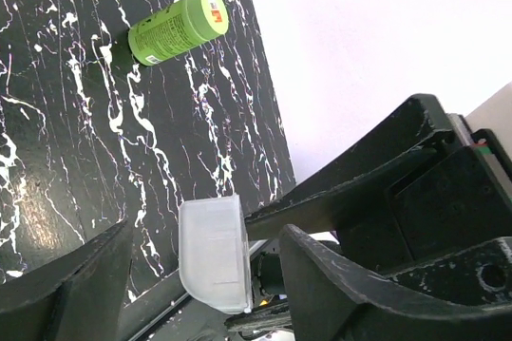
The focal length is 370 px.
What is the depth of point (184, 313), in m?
0.432
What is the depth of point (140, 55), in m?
0.422
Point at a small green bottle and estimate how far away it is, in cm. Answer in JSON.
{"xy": [194, 20], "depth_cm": 36.9}
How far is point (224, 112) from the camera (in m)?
0.572
